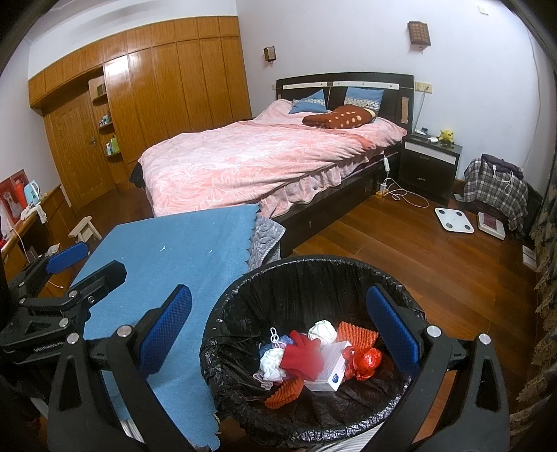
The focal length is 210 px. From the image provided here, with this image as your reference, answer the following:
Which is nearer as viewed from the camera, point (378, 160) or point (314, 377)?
point (314, 377)

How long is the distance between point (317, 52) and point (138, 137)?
2.66m

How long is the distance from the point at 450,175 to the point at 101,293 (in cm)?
183.9

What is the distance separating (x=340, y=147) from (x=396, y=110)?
1.03m

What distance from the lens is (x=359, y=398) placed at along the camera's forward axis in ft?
0.71

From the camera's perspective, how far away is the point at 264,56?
244.7 cm

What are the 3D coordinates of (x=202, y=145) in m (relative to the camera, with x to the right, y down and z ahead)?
(-0.576, -0.619, 1.432)

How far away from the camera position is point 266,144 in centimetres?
117.7

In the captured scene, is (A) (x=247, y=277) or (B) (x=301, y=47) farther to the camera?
(B) (x=301, y=47)

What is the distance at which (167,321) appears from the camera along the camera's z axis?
8.2 centimetres

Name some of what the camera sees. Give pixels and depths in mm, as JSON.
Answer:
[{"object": "bin", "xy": [313, 278], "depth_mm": 411}, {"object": "red glove", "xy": [301, 358], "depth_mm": 319}, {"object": "table", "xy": [167, 250], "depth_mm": 509}, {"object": "red wrapper", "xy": [366, 362], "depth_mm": 255}, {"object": "white box", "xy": [331, 369], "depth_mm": 288}]

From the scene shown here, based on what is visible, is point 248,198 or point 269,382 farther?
point 248,198

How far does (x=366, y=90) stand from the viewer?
161.9cm

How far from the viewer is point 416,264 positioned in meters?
0.97

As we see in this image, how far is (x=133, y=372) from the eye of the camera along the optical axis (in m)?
0.04

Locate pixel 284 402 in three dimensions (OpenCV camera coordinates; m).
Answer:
(0.008, 0.259, 0.239)

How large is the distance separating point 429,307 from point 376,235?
56.2cm

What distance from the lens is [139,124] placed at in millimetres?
2318
